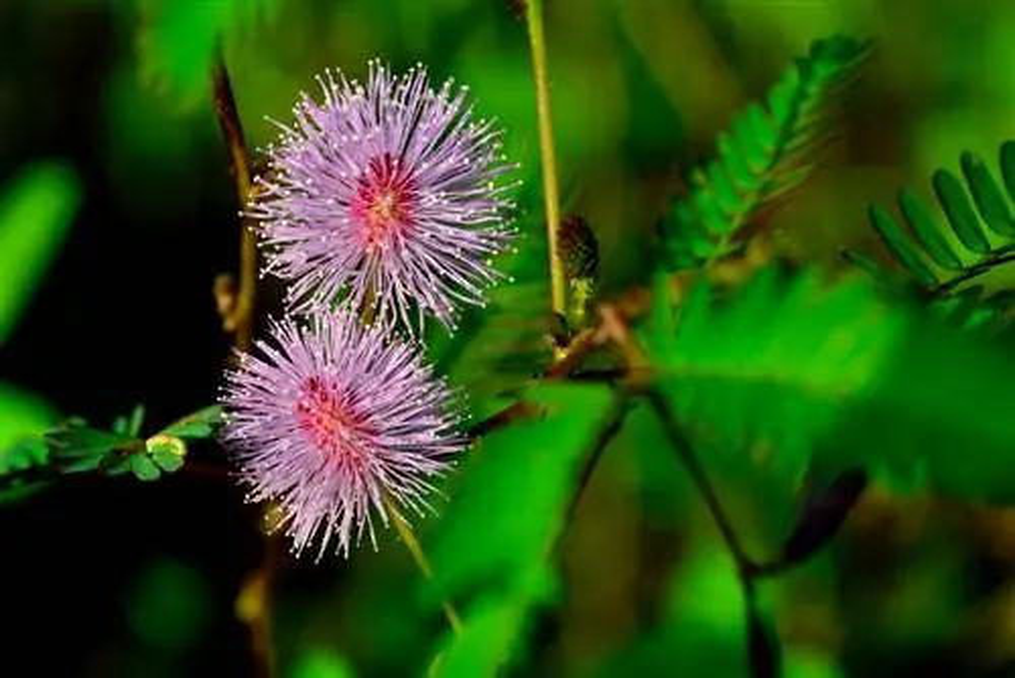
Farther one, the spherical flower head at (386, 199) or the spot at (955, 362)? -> The spherical flower head at (386, 199).
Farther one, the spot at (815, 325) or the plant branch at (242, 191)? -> The plant branch at (242, 191).
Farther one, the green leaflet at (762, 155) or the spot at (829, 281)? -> The green leaflet at (762, 155).
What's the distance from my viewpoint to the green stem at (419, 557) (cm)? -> It's roughly 21.9cm from the lens.
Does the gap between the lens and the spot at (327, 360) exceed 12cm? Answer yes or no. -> yes
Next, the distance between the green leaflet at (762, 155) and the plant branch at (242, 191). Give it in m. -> Just about 0.041m.
